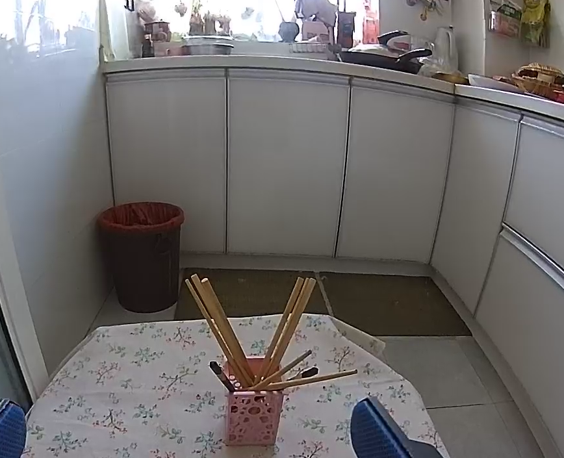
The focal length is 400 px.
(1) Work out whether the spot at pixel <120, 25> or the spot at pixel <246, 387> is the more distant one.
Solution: The spot at pixel <120, 25>
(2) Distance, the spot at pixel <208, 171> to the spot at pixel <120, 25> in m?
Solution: 0.66 m
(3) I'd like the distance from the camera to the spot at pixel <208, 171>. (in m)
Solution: 1.34 m
